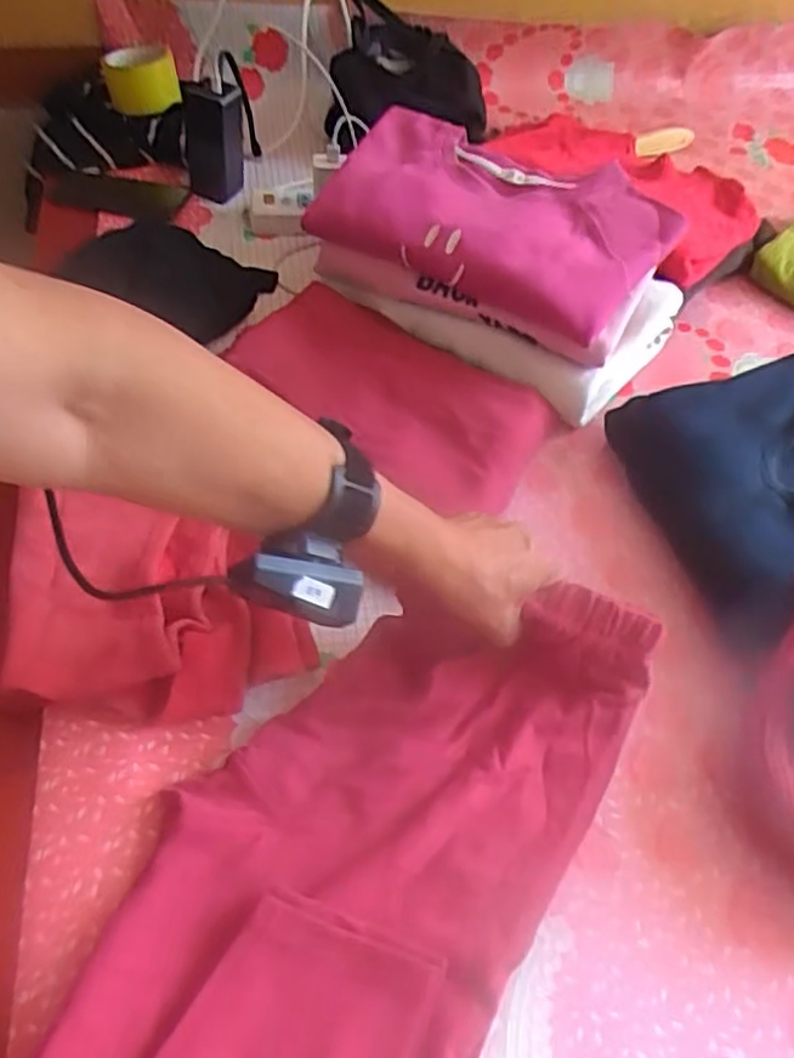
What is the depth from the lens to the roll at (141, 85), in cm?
102.5
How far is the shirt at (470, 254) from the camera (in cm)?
80.2
